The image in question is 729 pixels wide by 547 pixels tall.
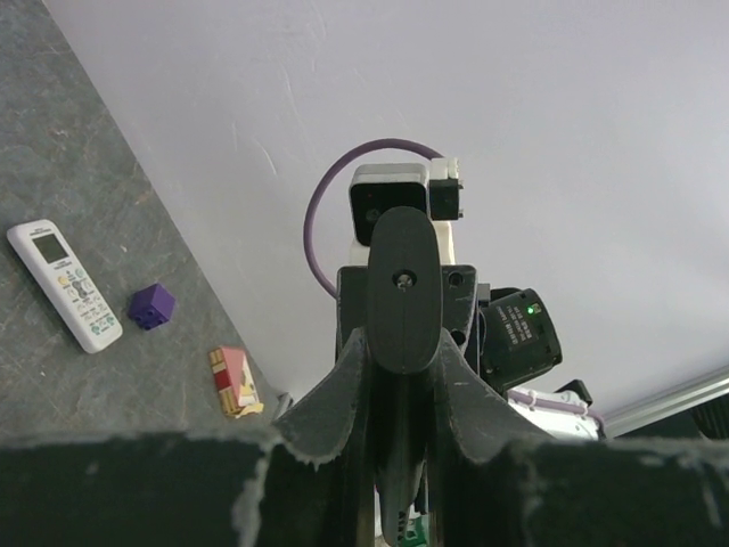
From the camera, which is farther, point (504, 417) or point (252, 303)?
point (252, 303)

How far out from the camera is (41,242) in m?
0.48

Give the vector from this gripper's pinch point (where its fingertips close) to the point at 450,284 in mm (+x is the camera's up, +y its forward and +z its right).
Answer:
(14, 90, 30)

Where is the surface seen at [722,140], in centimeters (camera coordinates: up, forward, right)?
(20.7, 71.2, 55.7)

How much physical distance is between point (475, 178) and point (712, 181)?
37.9cm

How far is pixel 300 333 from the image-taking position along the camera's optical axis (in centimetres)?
84.3

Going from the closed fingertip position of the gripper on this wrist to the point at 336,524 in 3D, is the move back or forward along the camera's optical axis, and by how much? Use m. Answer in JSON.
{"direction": "back", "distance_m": 0.091}

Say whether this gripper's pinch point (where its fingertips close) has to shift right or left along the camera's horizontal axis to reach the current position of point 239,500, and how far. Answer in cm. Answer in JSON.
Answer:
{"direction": "left", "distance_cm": 2.0}

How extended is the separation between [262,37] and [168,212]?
0.29m

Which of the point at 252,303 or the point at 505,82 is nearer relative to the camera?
the point at 505,82

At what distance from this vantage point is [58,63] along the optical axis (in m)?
0.66

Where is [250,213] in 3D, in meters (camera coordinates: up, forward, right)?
(0.094, 0.792, -0.178)

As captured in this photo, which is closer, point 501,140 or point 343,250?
point 501,140

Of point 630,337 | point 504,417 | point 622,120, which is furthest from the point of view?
point 630,337

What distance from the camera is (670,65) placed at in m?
0.69

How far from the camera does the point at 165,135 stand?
76.5 centimetres

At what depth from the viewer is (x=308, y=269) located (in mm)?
812

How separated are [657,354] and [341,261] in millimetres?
576

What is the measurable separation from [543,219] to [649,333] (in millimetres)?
284

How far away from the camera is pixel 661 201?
745 mm

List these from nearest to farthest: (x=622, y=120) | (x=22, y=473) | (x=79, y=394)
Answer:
(x=22, y=473) < (x=79, y=394) < (x=622, y=120)

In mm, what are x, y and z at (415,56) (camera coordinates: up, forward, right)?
(319, 718, 75)

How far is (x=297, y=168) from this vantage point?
2.529ft

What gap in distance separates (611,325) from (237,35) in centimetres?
74.9

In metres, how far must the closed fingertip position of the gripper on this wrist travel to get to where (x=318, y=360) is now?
0.73

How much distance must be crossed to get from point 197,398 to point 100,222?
23.9 cm

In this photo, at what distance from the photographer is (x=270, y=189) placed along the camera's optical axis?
781 millimetres
